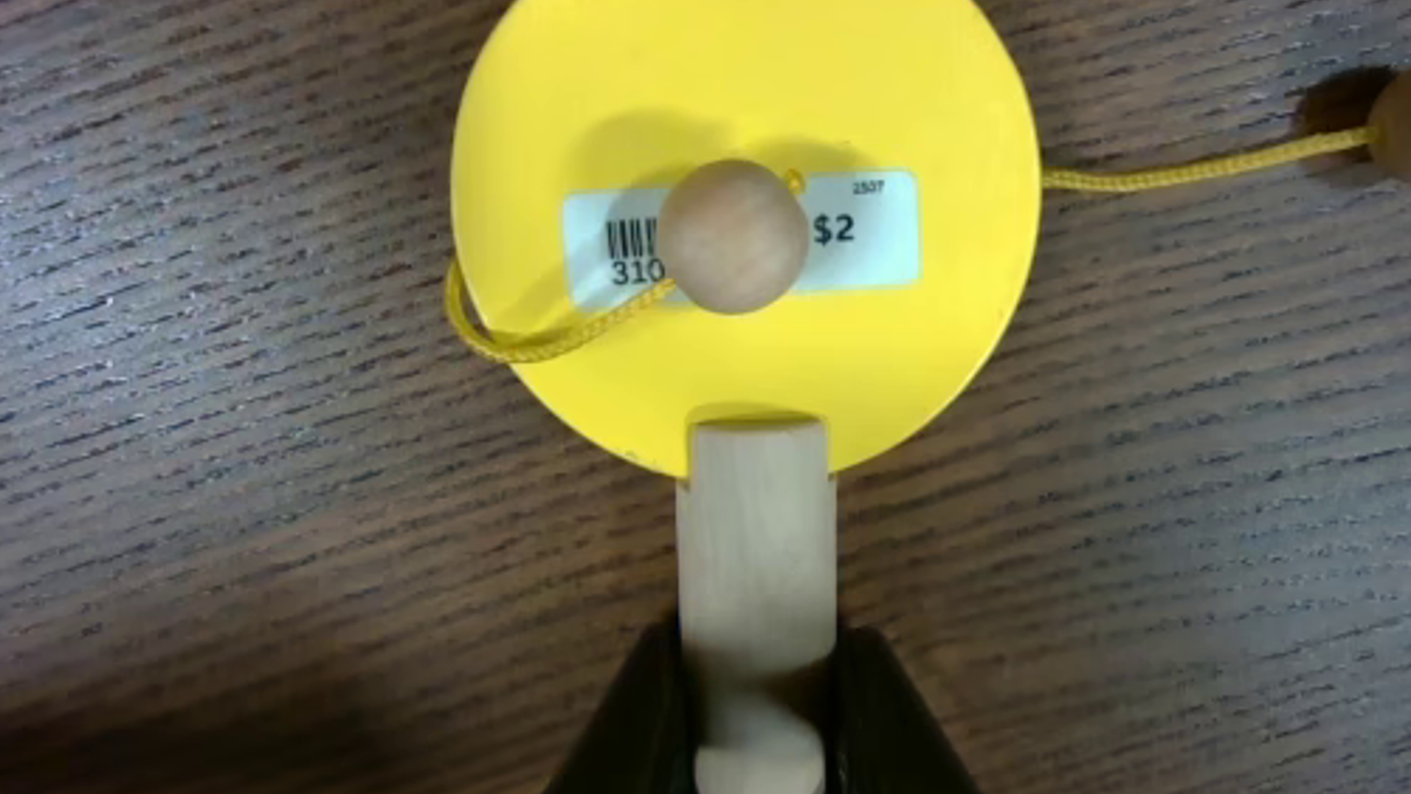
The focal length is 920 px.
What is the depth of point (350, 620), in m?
0.097
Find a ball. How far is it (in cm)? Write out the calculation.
Position in the image: (736, 240)
Endpoints: (680, 184), (785, 289)
Apparent size = √((785 - 680)² + (289 - 184)²) = 148 px
Actual size ≈ 1.2 cm
Distance = focal length · actual size / apparent size = 920 · 1.2 / 148 = 7.5 cm
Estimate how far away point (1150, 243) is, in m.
0.093
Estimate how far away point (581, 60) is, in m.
0.075
